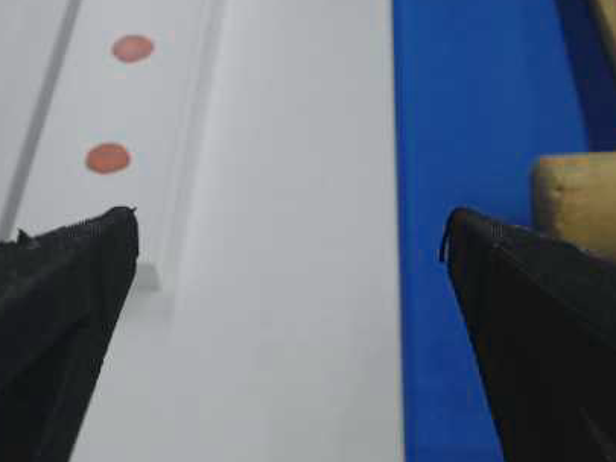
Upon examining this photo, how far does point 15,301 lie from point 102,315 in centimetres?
3.6

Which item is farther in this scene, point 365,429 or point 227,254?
point 227,254

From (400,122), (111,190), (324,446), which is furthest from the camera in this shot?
(400,122)

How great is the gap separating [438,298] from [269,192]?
7.6 cm

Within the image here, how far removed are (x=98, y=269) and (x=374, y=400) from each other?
18.7 centimetres

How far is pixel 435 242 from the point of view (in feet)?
1.185

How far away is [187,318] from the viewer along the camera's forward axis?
0.336m

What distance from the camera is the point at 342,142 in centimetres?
38.6

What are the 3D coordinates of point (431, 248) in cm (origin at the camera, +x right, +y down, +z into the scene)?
(4.5, 0.6, 35.9)

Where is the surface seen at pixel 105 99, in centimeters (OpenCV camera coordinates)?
(-8.0, -5.2, 37.8)

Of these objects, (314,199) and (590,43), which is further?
(590,43)

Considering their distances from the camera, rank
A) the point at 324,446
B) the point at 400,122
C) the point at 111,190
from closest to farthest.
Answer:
1. the point at 324,446
2. the point at 111,190
3. the point at 400,122

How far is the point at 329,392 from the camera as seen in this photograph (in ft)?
1.044

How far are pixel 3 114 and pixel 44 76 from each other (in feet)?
0.086

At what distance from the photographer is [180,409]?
31.5 centimetres

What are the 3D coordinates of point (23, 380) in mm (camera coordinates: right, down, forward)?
(-40, 21, 137)

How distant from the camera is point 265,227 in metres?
0.360

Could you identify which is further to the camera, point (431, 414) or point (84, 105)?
point (84, 105)

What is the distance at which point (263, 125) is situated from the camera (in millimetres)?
391

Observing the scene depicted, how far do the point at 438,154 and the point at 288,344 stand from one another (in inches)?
4.24

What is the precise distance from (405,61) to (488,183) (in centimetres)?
7.5

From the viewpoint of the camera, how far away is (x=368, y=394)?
1.042ft

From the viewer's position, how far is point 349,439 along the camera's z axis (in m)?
0.308
